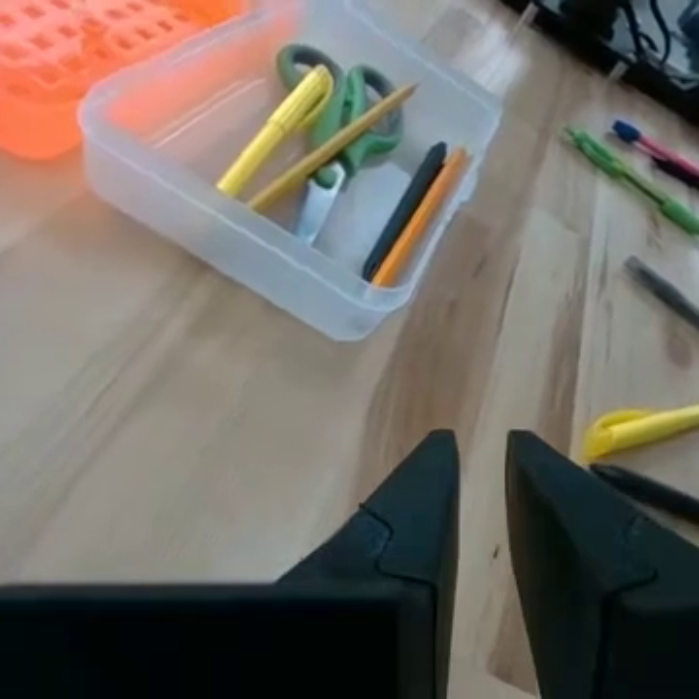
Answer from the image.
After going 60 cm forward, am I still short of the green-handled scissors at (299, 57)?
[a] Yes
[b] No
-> [b]
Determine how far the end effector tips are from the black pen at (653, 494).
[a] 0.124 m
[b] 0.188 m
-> [b]
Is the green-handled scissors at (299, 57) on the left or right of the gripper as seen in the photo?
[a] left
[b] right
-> [a]
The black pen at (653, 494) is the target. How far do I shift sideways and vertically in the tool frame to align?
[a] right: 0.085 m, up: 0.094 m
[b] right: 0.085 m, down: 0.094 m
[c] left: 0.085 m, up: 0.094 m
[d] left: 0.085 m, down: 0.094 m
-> [b]
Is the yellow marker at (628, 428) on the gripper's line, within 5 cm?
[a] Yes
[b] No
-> [b]
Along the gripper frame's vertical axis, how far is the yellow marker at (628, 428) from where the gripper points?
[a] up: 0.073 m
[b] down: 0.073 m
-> [b]
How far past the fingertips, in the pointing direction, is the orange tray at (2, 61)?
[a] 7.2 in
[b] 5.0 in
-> [a]
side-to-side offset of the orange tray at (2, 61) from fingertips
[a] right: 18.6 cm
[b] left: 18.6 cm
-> [b]
